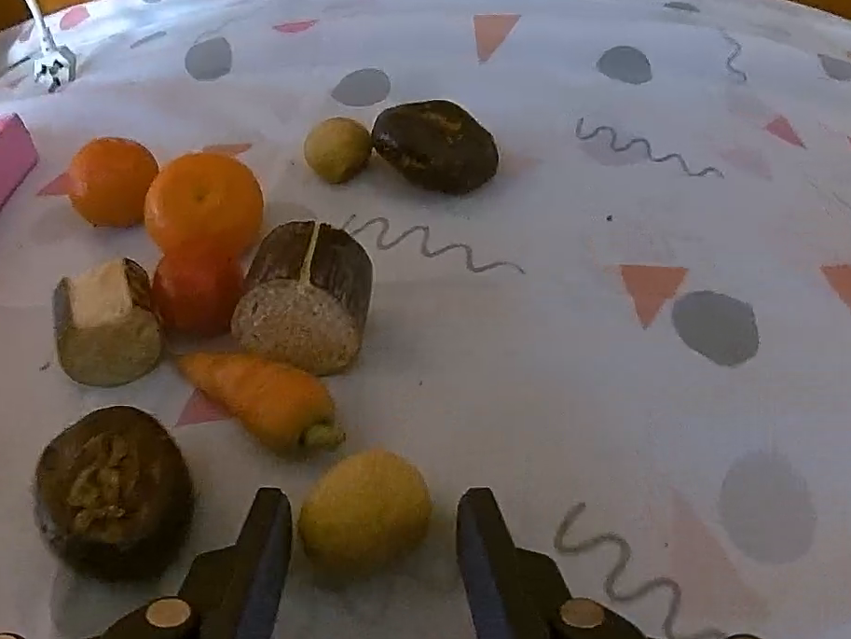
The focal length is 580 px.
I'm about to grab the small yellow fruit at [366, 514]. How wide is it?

Around 2.8 centimeters across.

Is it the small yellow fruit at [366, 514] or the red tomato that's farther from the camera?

The red tomato is deeper.

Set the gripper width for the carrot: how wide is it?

Around 1.8 centimeters, I'd say.

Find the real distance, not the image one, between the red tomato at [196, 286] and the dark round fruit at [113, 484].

That's roughly 6.5 centimeters.

